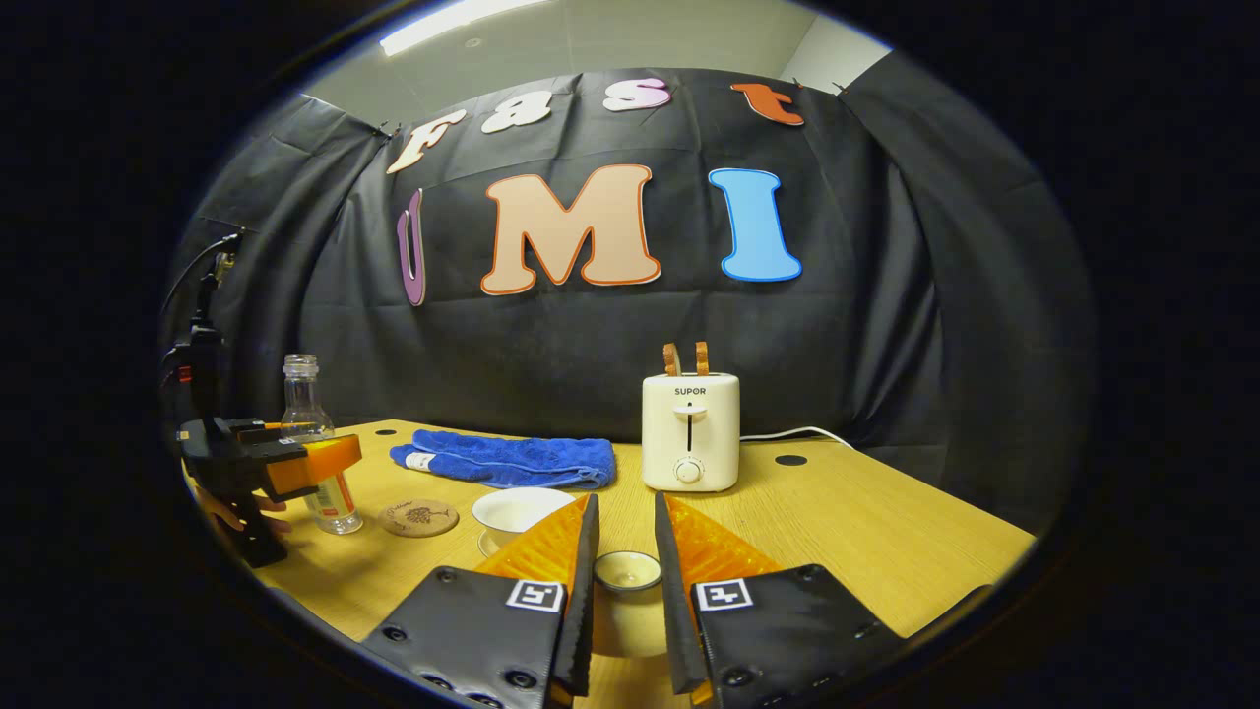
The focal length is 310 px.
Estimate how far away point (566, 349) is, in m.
0.634
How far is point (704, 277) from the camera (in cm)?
58.9
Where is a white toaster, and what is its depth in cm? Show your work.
Location: (689, 402)
Edges: (642, 432), (738, 432)
Size in pixels = 738 - 642 = 96 px
Actual size ~ 12.5 cm
Depth = focal length * actual size / size in pixels = 310 * 12.5 / 96 = 40.4 cm
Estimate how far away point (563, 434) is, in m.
0.675
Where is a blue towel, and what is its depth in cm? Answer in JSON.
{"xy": [492, 461], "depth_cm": 43.8}
